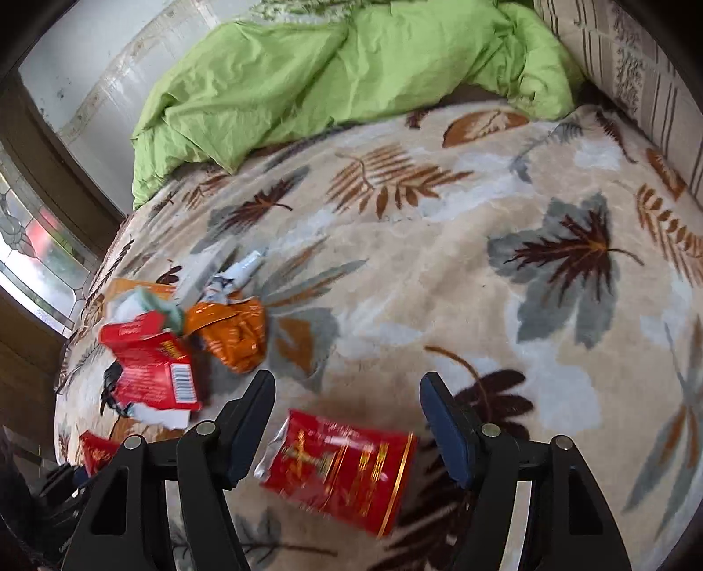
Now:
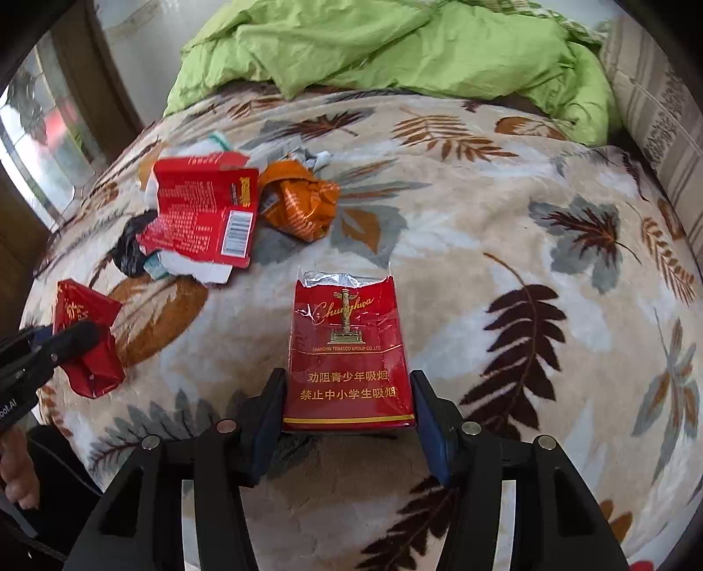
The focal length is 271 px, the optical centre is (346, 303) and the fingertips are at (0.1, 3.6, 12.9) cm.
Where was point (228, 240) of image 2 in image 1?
[178, 389]
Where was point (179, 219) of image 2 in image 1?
[139, 372]
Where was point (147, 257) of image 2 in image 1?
[125, 409]
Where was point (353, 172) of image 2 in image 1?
[286, 268]
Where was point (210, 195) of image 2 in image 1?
[149, 354]
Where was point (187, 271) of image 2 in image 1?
[157, 420]
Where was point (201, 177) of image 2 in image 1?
[135, 345]
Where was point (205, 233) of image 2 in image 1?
[160, 384]
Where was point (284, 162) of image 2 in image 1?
[198, 306]
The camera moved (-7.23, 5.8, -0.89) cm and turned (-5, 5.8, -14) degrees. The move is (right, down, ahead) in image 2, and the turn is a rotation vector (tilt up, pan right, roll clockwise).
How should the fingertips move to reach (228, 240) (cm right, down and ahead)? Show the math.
Same point in image 1: (178, 389)
Lens distortion: too large to triangulate
Depth by eye ≈ 16.4 cm
Right of the camera ≈ -7.8 cm
Down from the camera ≈ -4.2 cm
From the fingertips = (right, down, depth) - fingertips = (-7.8, -4.2, 16.4) - (0.1, 3.6, 12.9) = (-7.9, -7.8, 3.5) cm
Between the fingers? no
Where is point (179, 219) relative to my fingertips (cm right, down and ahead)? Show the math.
Same point in image 1: (139, 372)
Lens distortion: too large to triangulate
Depth by eye ≈ 16.0 cm
Right of the camera ≈ -12.0 cm
Down from the camera ≈ -6.0 cm
From the fingertips = (right, down, depth) - fingertips = (-12.0, -6.0, 16.0) - (0.1, 3.6, 12.9) = (-12.1, -9.6, 3.1) cm
Between the fingers? no
